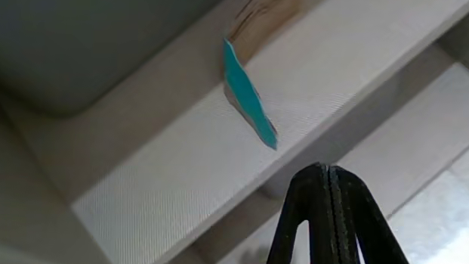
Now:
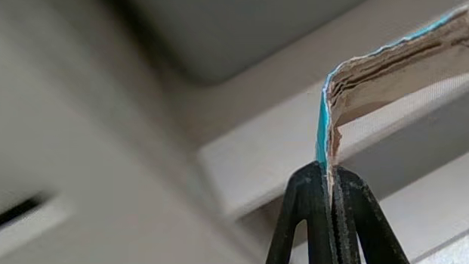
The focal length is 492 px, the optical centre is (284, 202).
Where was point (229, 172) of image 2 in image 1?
[120, 226]
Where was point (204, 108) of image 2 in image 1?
[69, 144]
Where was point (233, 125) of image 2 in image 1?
[114, 161]
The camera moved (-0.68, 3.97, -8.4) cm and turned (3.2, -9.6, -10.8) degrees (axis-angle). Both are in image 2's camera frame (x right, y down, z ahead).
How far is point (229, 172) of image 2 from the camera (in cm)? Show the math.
In image 1: (120, 226)
Lens distortion: small
Corrected for the turn = (120, 226) rotated by (-3.2, 9.6, 10.8) degrees = (203, 230)
Shift in y = 230 - 172 = 58 px
Pixels from centre = 230 - 202 = 28 px
Depth = (focal length * move down - pixels from centre * move ahead) / shift = (492 * 3.97 - 28 * (-8.4)) / 58 = (1953.24 - (-235.2)) / 58 = 2188.44 / 58 = 37.7 cm
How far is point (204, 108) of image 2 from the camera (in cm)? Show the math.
In image 1: (69, 144)
Lens distortion: small
Corrected for the turn = (69, 144) rotated by (-3.2, 9.6, 10.8) degrees = (173, 145)
Shift in y = 145 - 108 = 37 px
Pixels from centre = 145 - 202 = -57 px
Depth = (focal length * move down - pixels from centre * move ahead) / shift = (492 * 3.97 - (-57) * (-8.4)) / 37 = (1953.24 - 478.8) / 37 = 1474.44 / 37 = 39.8 cm
